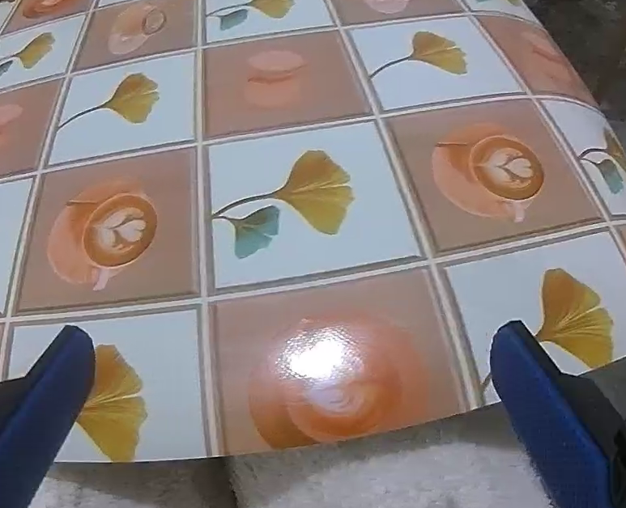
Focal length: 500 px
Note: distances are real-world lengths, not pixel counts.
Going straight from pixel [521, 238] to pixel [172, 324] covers 161 millimetres.
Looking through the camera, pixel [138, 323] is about 205 millimetres away.
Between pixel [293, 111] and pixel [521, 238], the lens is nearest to pixel [521, 238].
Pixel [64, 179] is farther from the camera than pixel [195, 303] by 44 millimetres.
